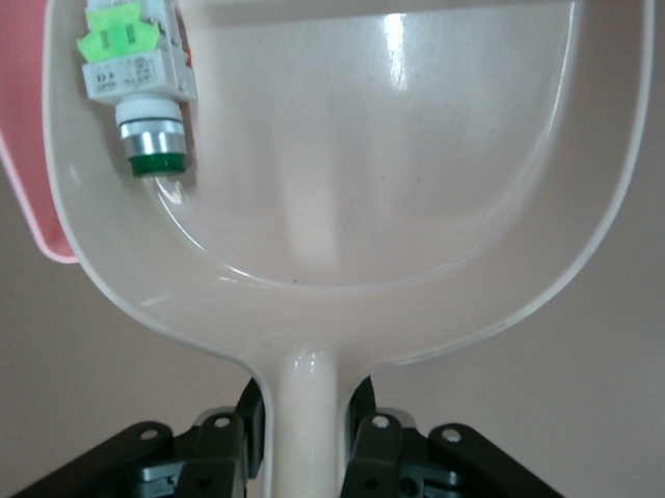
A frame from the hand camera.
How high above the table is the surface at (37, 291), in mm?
0
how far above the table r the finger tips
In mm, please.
190
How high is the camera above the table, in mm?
319
